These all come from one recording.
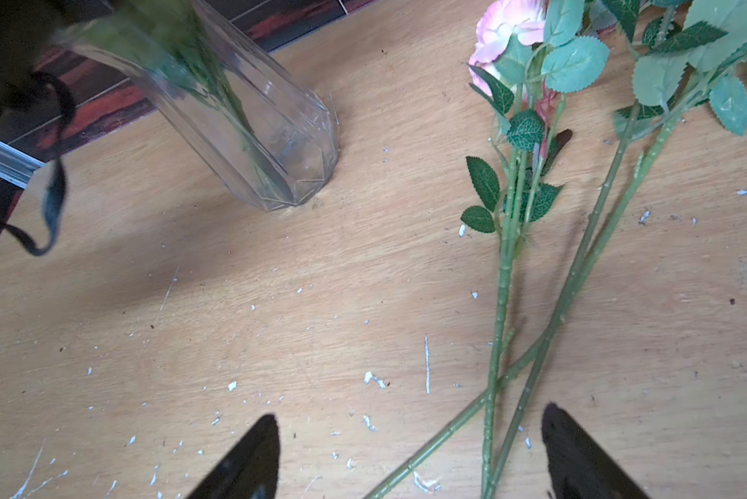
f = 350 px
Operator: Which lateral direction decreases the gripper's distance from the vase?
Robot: Left
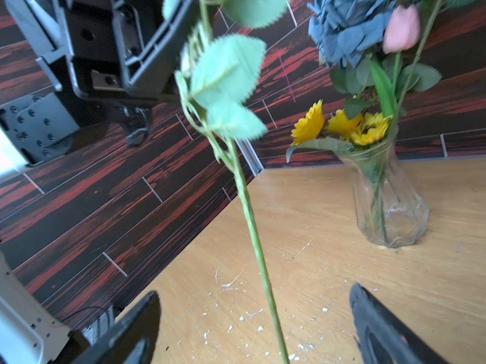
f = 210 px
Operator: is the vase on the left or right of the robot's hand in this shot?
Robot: Right
